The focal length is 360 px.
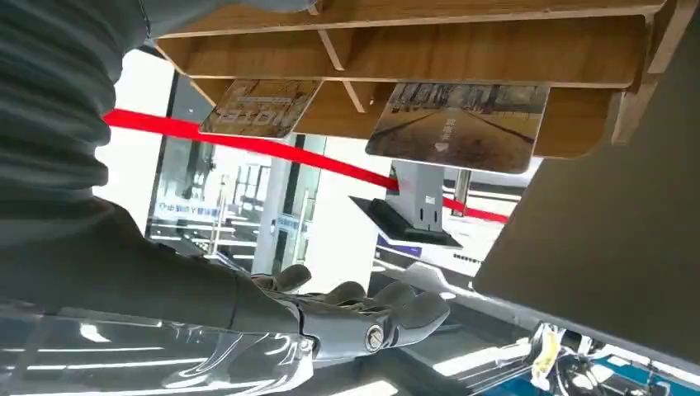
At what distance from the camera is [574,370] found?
1777mm

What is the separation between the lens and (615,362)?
5.012 m

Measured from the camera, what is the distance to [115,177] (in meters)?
2.809
